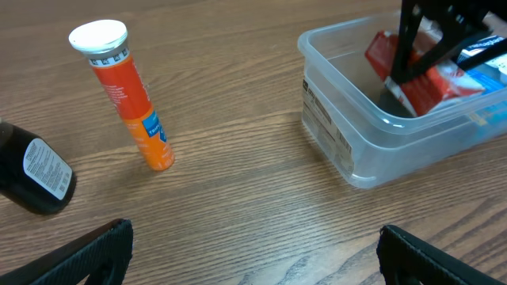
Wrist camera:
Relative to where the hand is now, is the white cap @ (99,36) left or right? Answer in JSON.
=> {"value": "left"}
